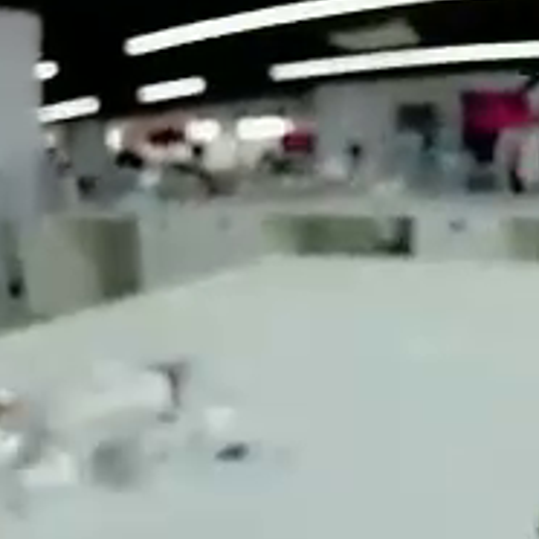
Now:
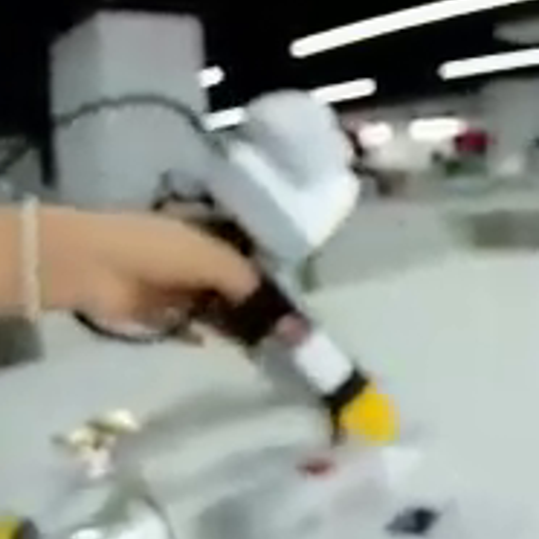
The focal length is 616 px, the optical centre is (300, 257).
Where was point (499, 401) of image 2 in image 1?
[293, 379]
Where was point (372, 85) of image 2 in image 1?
[202, 84]
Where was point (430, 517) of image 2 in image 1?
[240, 452]
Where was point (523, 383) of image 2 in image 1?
[313, 366]
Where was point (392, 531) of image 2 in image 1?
[215, 461]
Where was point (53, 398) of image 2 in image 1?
out of view
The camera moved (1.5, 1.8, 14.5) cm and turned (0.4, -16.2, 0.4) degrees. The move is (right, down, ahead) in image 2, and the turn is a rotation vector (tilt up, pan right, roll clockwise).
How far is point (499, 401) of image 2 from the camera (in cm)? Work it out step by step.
Match in image 1: (293, 379)
Lens distortion: too large to triangulate
Estimated depth ≈ 40.6 cm
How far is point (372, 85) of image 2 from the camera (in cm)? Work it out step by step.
Match in image 1: (202, 84)
Lens distortion: too large to triangulate
Estimated depth ≈ 507.2 cm
